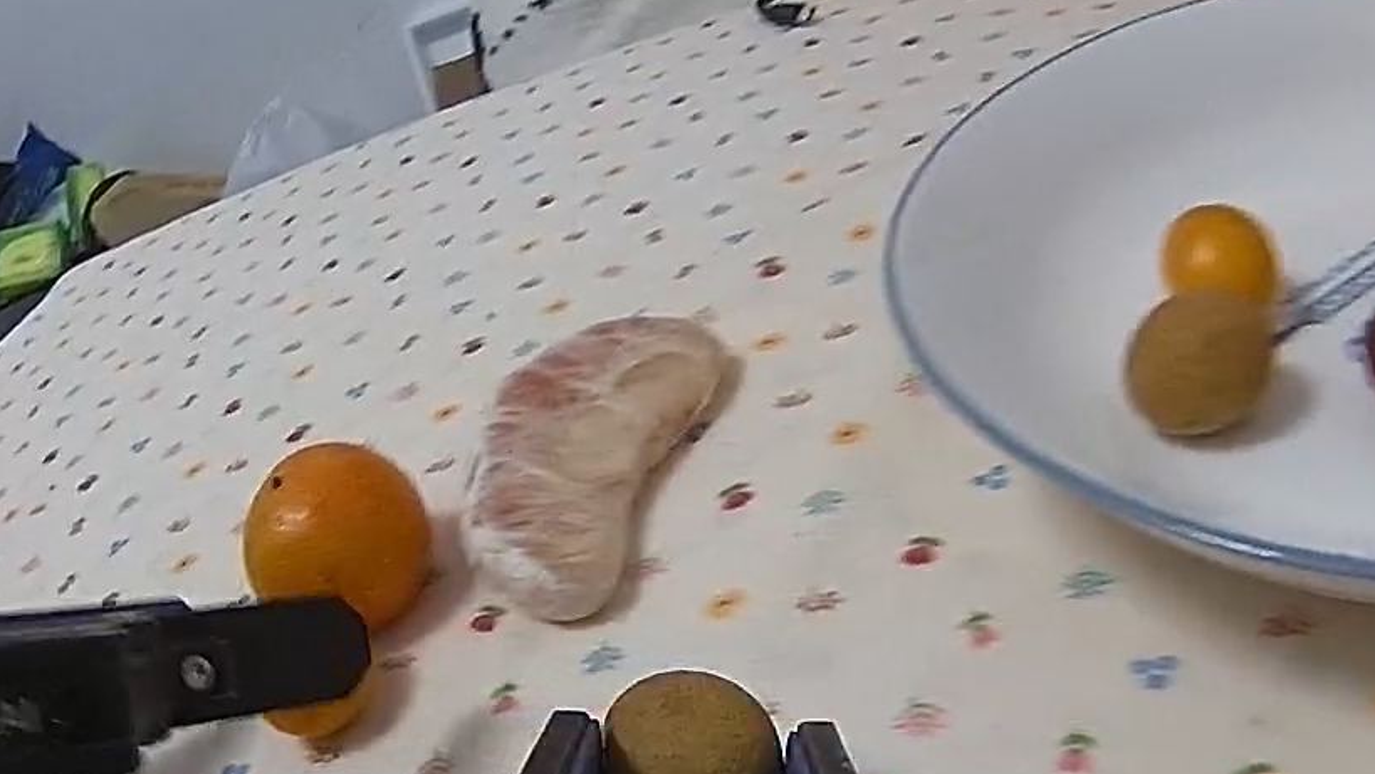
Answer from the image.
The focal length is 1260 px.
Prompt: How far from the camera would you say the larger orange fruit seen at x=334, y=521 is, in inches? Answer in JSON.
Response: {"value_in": 9.8}

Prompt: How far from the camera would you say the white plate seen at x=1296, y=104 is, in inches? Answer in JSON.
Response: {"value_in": 10.6}

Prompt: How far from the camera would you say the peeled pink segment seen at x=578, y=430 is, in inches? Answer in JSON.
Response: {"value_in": 10.6}

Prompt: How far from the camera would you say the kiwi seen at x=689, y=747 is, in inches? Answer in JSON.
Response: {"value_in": 5.1}

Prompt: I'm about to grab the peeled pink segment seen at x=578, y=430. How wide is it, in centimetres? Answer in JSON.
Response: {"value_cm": 3.9}

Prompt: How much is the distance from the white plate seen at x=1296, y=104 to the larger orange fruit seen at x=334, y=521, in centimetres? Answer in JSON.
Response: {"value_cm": 23.9}

